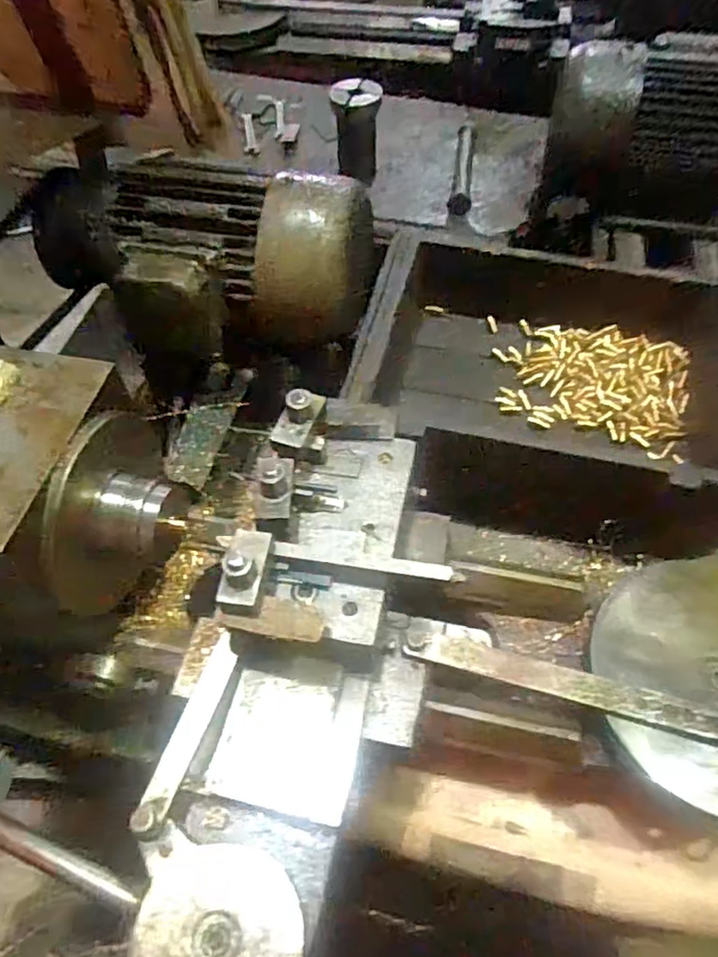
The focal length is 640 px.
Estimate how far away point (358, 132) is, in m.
0.814
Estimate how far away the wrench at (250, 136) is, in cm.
95.5
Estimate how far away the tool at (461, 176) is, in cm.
86.8
